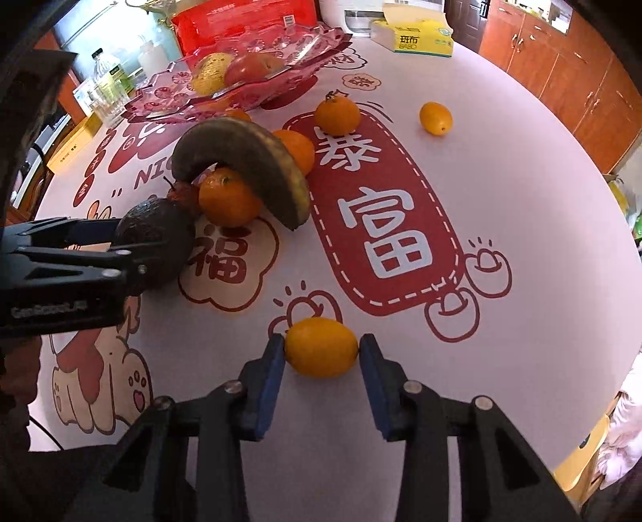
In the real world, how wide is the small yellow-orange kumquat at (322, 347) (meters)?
0.035 m
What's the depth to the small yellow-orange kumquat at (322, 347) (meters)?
0.106 m
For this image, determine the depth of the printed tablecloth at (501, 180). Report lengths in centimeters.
17.0 cm
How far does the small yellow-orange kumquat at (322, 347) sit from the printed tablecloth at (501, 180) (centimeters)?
21.5 cm
